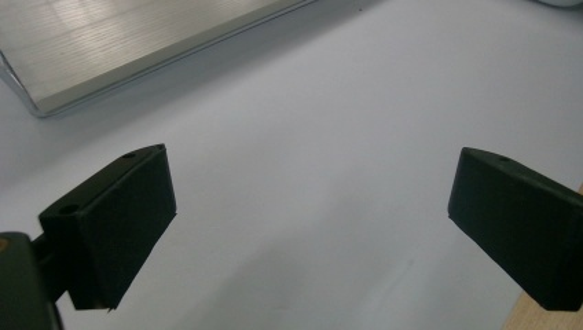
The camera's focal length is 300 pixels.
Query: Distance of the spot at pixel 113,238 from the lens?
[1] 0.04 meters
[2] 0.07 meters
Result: [2]
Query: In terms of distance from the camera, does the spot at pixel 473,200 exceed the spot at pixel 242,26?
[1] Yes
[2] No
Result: [2]
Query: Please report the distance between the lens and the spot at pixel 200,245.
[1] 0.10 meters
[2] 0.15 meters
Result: [2]
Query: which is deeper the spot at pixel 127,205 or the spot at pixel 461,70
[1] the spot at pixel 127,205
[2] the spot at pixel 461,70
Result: [2]
